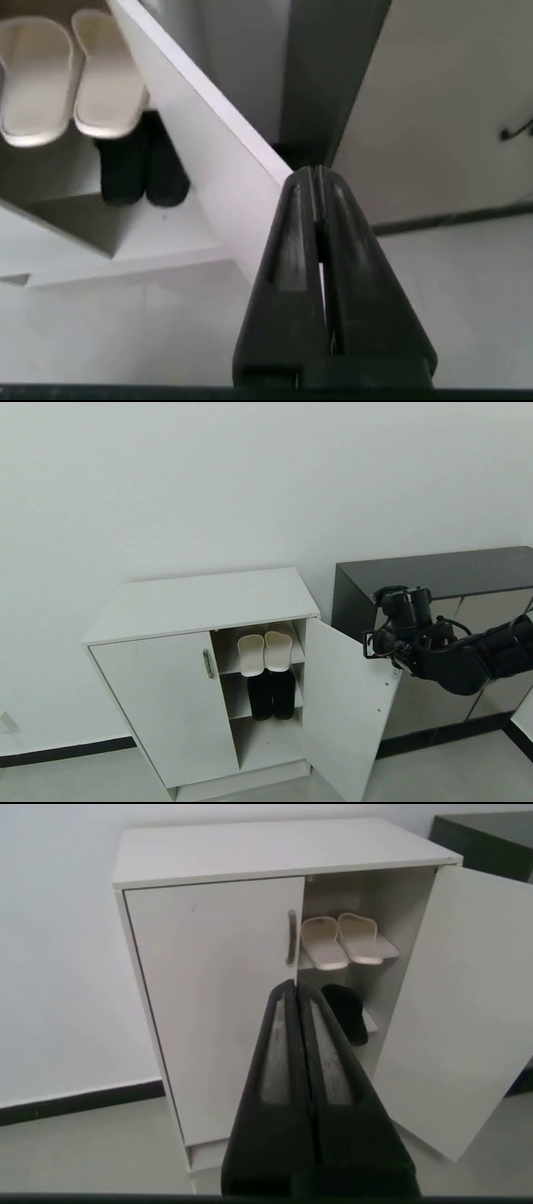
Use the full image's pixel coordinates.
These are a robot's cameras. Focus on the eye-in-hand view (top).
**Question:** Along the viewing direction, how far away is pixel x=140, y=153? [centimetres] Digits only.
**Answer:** 65.6

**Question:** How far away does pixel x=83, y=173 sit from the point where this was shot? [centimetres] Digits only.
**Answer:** 68.7

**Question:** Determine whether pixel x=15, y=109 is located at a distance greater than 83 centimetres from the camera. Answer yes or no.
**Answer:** no

